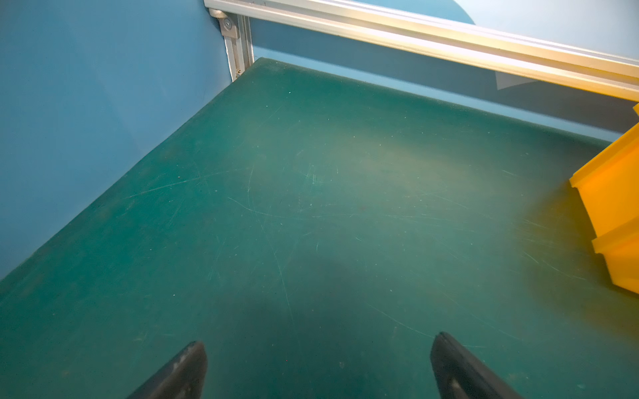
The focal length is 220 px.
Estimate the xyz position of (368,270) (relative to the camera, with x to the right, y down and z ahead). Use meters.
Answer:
(0.043, 0.042, 0.180)

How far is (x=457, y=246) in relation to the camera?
20.1 centimetres

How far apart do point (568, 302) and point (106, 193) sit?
40.4cm

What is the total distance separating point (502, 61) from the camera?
0.894 ft

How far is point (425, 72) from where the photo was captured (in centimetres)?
33.7

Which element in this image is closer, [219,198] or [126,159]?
[219,198]

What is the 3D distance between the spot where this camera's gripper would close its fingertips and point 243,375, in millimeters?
71

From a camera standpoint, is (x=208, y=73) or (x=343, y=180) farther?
(x=208, y=73)

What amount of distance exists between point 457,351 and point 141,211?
23.6cm

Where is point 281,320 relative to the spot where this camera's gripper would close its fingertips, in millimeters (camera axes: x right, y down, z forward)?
(-22, 17, 60)

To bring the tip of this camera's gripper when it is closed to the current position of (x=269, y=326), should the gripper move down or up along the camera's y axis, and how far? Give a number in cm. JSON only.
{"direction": "down", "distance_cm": 2.0}

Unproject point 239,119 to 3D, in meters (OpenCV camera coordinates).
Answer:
(-0.096, -0.111, 0.281)

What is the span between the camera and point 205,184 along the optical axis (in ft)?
0.709

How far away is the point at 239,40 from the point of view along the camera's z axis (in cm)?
34.5

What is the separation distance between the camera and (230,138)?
0.258 meters

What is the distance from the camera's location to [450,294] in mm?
175

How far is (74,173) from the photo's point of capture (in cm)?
19.9

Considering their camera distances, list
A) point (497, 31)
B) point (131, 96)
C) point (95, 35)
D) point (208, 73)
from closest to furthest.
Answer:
point (95, 35) < point (131, 96) < point (497, 31) < point (208, 73)

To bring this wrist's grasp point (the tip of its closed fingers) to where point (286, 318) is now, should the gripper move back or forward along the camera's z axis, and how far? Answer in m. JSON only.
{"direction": "forward", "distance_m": 0.061}

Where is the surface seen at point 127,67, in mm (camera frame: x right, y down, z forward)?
(-190, -140, 227)

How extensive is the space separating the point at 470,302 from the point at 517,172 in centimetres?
19.4

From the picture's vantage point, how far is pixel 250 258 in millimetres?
177

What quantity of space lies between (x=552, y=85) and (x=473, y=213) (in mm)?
250

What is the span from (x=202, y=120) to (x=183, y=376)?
0.271m

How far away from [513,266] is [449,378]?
0.170 meters

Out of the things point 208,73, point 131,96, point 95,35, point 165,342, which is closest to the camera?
point 165,342
